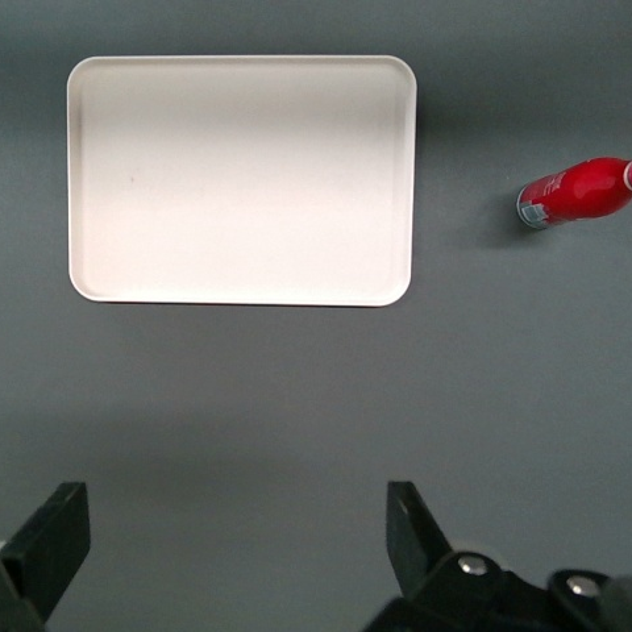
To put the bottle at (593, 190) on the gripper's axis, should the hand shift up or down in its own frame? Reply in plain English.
To aim directly at the bottle at (593, 190), the end effector must shift, in its own frame, up.

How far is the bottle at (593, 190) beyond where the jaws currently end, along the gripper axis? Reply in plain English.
Along where the gripper points, the separation between its tips and the bottle at (593, 190) is 0.286 m.

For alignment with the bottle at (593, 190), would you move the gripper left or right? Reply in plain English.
To center on the bottle at (593, 190), the arm must translate right.

